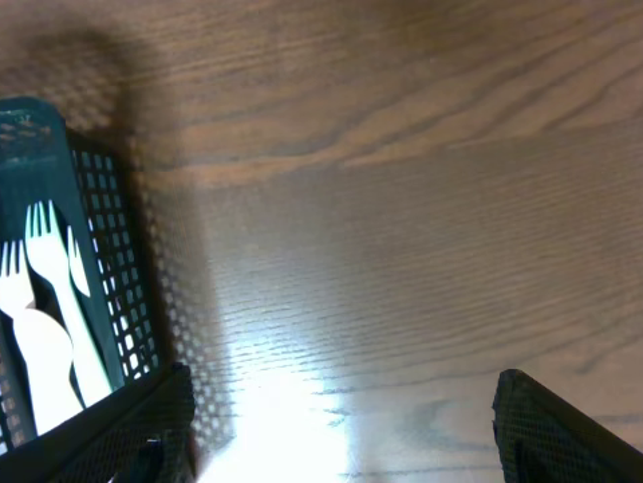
Input: is the gripper right of the white fork located at (39, 333)
Output: Yes.
Input: Which direction and how far sideways to align the fingertips with the black basket located at (0, 158) (meters)?
Output: The side-to-side move that centers the gripper on the black basket located at (0, 158) is 0.228 m left.
Input: How far to go forward till I'm level with the white fork located at (39, 333) (meters)?
Output: Looking down the gripper's axis, the fingertips are behind the white fork located at (39, 333) by 0.170 m.
Input: What's the forward offset of the black basket located at (0, 158) from the fingertips along the tool axis (meters)?
Output: Moving straight along its axis, the tool tip reaches the level of the black basket located at (0, 158) after 0.210 m.
